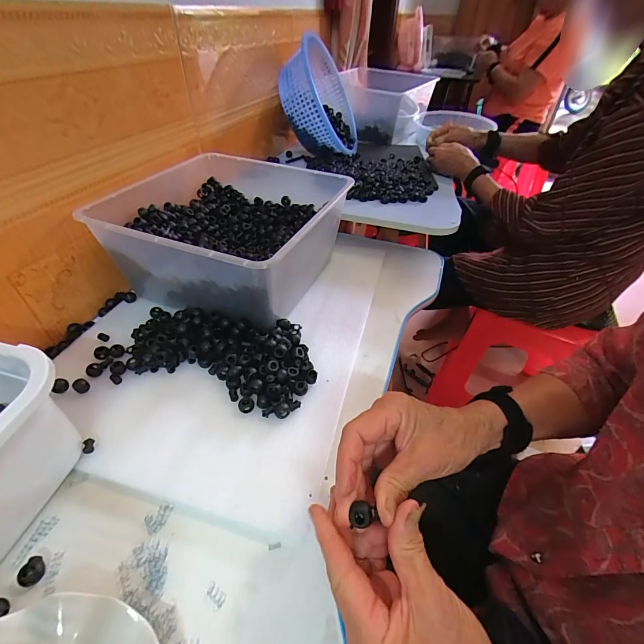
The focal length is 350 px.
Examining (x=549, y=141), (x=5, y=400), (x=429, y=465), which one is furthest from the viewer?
(x=549, y=141)

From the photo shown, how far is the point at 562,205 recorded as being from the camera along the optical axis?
632 millimetres

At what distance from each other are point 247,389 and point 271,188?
23.24 inches

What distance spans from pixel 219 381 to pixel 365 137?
0.920m

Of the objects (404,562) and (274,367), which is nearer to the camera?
(404,562)

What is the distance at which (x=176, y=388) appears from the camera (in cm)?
42.6

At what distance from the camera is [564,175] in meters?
0.633

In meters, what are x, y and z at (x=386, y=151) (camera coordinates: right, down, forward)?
(0.179, -0.474, 0.960)

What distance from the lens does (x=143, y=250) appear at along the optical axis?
1.430 ft

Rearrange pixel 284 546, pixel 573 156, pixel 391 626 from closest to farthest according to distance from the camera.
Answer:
pixel 391 626, pixel 284 546, pixel 573 156

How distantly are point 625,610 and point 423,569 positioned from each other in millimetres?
157

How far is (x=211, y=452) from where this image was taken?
1.194 feet

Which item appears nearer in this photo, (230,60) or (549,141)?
(230,60)

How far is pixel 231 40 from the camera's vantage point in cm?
68.8

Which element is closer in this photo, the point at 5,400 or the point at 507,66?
the point at 5,400

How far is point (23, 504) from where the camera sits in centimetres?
29.4

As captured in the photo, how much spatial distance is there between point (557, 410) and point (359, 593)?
0.813ft

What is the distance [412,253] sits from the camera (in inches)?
27.23

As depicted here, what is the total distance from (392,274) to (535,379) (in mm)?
322

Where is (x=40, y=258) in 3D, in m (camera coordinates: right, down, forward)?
(-0.354, -0.080, 0.435)

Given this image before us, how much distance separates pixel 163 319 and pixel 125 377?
0.100 m

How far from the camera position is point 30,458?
0.956 feet

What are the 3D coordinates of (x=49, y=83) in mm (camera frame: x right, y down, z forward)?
(-307, -268, 388)
